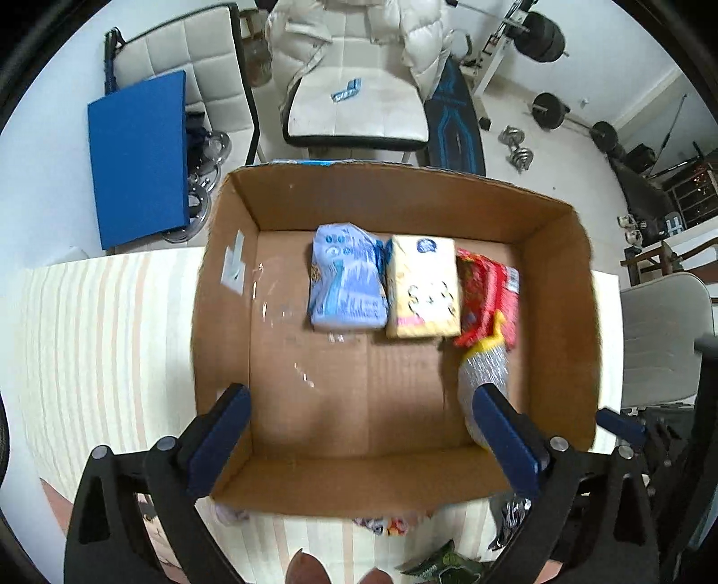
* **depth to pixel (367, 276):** 23.3 cm
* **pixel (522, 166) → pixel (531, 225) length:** 123.6 cm
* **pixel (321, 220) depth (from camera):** 26.0 cm
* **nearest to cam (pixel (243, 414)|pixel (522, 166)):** pixel (243, 414)
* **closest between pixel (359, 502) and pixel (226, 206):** pixel (359, 502)
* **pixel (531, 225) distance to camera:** 24.9 cm
